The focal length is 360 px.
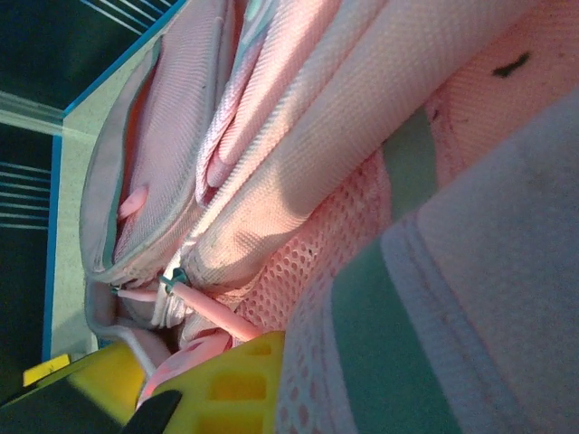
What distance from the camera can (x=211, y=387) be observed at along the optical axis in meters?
0.066

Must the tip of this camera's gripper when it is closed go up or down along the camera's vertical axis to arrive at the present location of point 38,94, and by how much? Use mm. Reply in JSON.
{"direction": "up", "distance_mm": 263}

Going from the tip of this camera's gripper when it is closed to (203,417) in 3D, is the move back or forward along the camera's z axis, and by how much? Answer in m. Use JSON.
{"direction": "back", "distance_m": 0.035}

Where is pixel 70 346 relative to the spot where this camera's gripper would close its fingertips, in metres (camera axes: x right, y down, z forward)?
(-0.329, 0.153, 0.428)

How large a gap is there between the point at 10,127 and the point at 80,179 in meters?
0.226

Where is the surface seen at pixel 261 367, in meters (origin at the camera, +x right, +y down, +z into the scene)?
(-0.006, 0.030, 0.072)

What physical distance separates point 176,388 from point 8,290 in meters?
0.716

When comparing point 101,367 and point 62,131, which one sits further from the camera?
point 62,131

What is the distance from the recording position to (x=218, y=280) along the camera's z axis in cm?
12.7

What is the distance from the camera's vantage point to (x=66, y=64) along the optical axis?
0.557m

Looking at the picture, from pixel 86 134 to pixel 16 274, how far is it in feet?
0.929

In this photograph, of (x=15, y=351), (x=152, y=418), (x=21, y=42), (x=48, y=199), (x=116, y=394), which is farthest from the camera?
(x=48, y=199)

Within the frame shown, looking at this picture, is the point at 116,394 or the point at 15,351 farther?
the point at 15,351

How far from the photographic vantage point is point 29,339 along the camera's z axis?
614mm

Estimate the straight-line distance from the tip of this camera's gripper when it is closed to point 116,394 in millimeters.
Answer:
117

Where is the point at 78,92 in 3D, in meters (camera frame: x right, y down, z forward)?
(-0.383, -0.231, 0.632)

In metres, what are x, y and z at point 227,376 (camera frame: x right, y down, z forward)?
(-0.013, 0.031, 0.071)

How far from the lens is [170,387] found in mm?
65

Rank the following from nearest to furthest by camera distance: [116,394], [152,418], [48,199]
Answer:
[152,418], [116,394], [48,199]

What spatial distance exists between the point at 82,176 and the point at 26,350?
32.7 centimetres

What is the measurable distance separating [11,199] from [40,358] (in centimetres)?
28.8

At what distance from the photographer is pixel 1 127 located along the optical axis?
0.632 m

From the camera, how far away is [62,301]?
55.7 centimetres

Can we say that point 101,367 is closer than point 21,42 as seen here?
Yes

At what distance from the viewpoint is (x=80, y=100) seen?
63.5cm

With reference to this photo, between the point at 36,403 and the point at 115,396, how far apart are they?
30mm

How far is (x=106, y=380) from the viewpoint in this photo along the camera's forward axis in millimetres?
163
